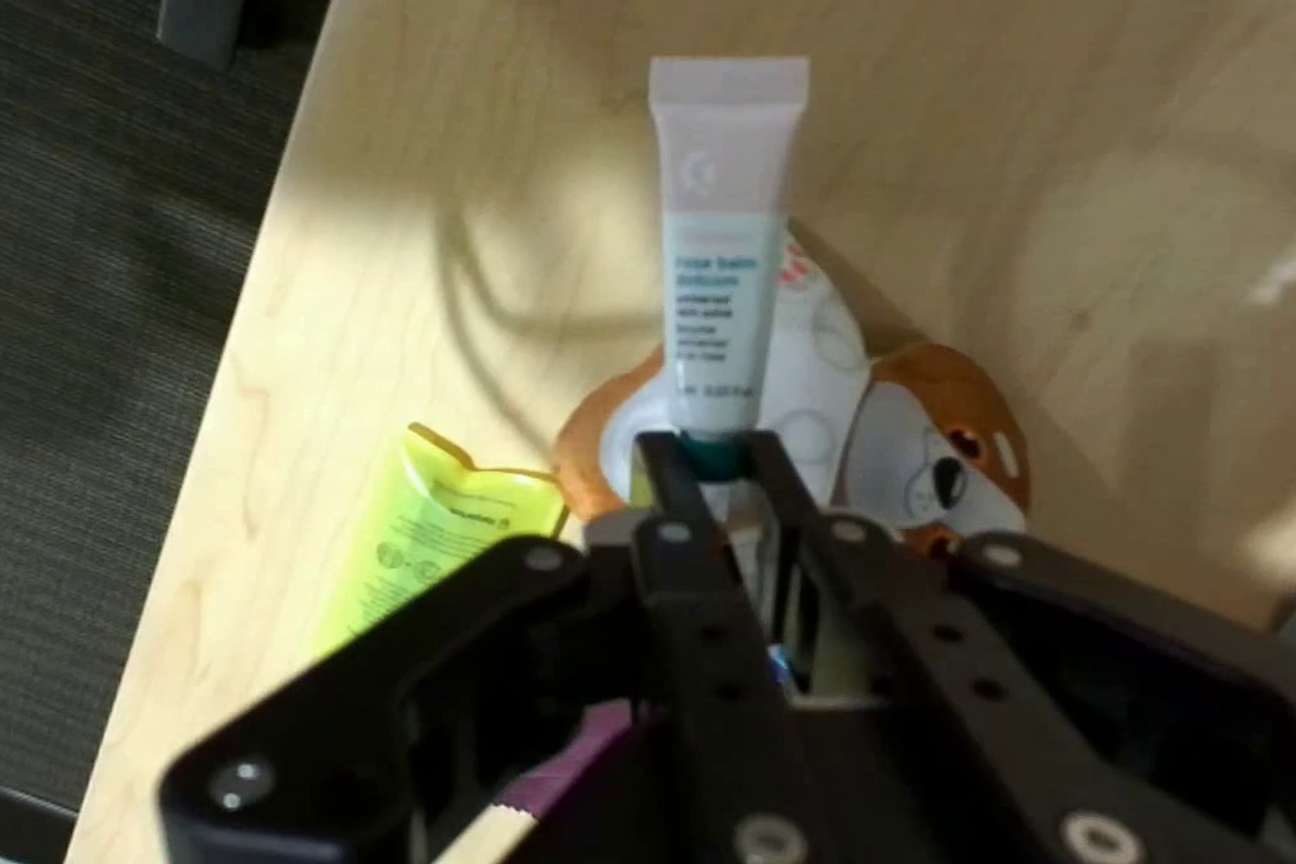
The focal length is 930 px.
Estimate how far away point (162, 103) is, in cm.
103.9
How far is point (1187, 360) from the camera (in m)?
0.28
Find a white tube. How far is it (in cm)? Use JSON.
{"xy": [724, 242], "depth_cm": 14.1}
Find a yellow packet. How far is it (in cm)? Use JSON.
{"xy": [439, 534], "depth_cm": 29.6}
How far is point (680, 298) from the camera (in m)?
0.15
